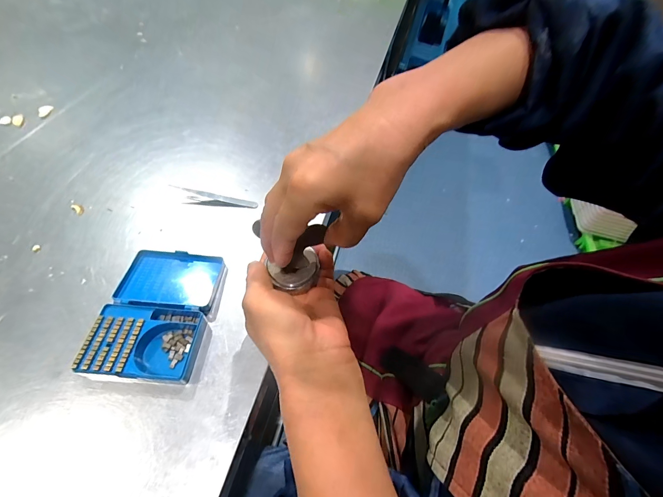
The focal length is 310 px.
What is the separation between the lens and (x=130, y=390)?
29.9 cm

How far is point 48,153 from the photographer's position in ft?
1.59

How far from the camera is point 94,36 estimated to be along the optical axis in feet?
2.28

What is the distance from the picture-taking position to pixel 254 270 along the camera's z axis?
260 millimetres

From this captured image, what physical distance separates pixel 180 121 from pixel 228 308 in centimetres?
39.1

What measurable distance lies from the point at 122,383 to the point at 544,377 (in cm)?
34.9

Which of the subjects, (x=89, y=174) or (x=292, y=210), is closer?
(x=292, y=210)

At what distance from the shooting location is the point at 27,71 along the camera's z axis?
1.989 ft

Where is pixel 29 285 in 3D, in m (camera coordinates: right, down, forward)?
(-0.344, 0.042, 0.357)

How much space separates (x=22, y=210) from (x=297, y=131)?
40.9 cm

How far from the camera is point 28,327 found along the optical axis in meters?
0.33

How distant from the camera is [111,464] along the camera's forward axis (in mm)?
268

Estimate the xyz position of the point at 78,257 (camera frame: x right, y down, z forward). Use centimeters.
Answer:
(-31.0, 1.1, 38.3)

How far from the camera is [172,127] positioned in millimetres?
548

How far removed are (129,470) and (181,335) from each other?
0.383 ft

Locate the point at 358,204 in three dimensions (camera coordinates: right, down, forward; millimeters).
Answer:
(18, -28, 202)

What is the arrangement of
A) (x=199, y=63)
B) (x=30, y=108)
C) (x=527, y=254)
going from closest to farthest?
(x=30, y=108)
(x=199, y=63)
(x=527, y=254)

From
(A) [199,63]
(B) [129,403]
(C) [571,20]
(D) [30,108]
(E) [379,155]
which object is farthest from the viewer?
(A) [199,63]

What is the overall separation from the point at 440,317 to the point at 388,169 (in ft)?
1.11

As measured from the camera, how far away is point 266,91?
0.63 m

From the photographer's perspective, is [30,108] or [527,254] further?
[527,254]

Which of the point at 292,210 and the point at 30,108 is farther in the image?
the point at 30,108

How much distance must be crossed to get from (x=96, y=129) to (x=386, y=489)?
64.7 centimetres
